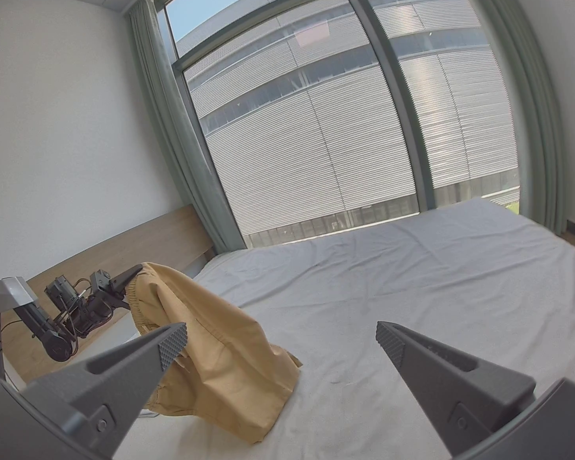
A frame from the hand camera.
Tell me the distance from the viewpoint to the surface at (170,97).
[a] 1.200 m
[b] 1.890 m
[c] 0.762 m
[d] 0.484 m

a

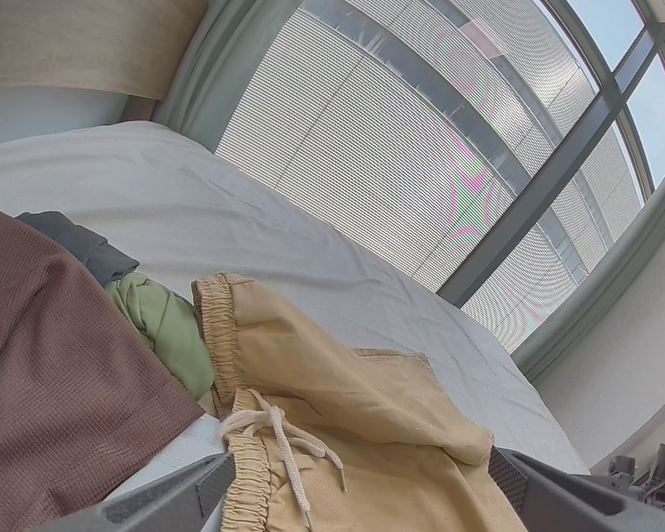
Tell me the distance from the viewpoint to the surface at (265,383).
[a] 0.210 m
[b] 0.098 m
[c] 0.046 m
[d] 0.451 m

a

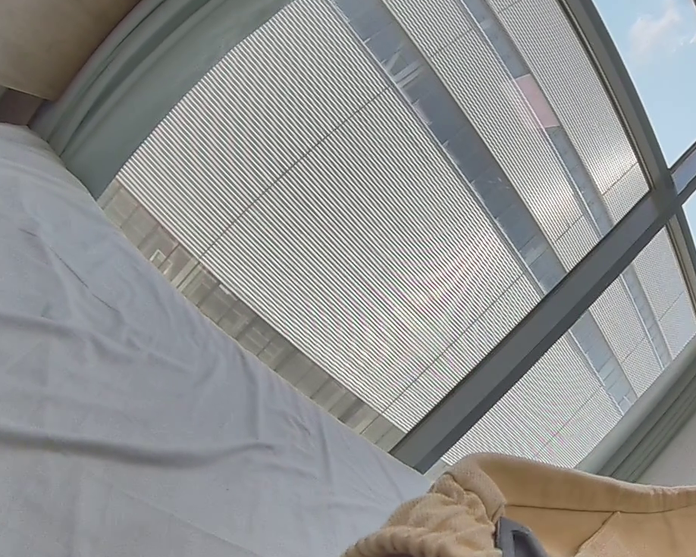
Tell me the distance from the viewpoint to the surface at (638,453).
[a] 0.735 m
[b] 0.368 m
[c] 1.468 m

c

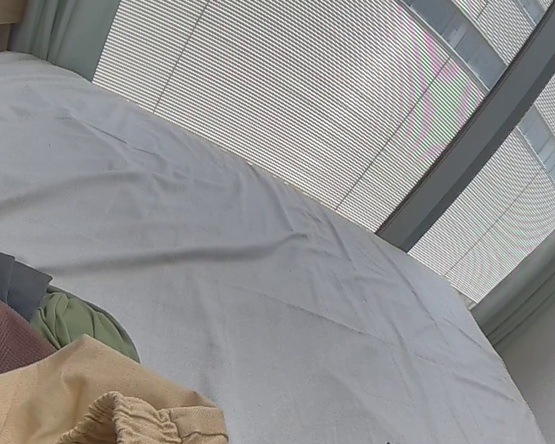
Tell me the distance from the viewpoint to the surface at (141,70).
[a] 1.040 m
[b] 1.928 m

a

